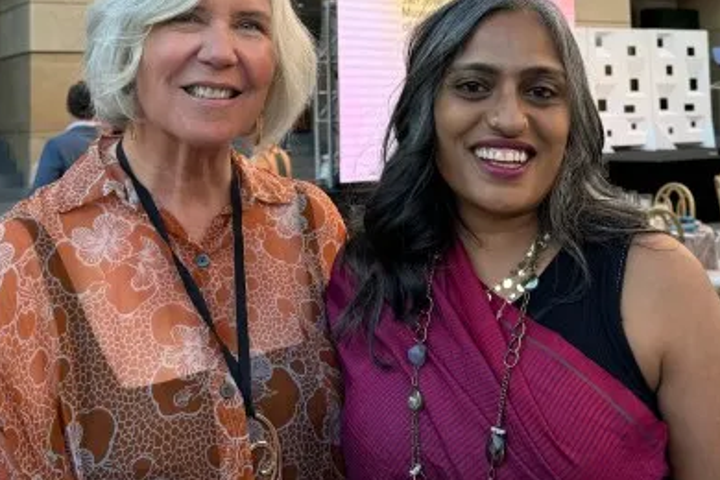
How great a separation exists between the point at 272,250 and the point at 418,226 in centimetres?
24

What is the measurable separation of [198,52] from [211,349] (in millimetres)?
437

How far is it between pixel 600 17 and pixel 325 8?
25.3ft

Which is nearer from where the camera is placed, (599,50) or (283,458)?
(283,458)

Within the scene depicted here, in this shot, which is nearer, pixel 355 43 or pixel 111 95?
pixel 111 95

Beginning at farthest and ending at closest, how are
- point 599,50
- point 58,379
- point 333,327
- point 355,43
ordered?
point 599,50 > point 355,43 > point 333,327 > point 58,379

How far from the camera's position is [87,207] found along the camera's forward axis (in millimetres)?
1266

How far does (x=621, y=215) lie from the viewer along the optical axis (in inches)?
50.9

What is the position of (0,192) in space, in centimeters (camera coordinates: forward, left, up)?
(1042, 450, 59)

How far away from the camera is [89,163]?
1330 millimetres

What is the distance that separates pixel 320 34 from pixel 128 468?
8340mm

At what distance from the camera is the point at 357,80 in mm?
7966

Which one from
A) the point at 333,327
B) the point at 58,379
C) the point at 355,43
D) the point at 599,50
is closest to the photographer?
the point at 58,379

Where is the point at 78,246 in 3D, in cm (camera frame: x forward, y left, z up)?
(123, 41, -1)

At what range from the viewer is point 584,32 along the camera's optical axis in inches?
542

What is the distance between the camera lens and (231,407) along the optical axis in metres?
1.23

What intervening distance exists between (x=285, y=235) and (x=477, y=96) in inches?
15.7

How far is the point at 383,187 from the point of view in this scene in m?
1.43

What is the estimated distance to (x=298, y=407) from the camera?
131 centimetres

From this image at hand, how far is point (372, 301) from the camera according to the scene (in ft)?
4.35

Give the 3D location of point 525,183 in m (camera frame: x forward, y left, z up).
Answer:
(1.28, -0.25, 0.09)

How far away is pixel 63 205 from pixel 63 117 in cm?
1016
